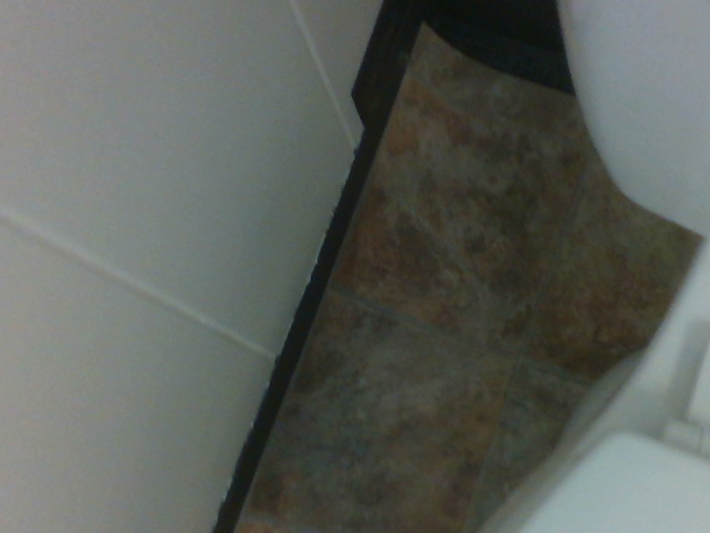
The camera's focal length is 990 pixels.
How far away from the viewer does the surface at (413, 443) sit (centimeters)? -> approx. 84.0 centimeters
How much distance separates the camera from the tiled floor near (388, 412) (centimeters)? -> approx. 84.9 centimeters
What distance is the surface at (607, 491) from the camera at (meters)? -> approx. 0.416 meters
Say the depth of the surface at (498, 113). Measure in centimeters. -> approx. 89.5 centimeters
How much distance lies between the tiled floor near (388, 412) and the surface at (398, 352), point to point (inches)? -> approx. 2.1 inches
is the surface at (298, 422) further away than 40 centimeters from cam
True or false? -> true
